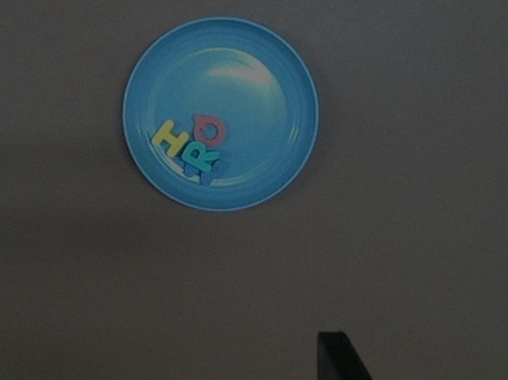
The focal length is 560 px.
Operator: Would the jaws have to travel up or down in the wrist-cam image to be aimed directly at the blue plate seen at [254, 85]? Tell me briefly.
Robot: Up from the camera's view.
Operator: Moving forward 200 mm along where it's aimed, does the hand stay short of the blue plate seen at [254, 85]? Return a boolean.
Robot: True
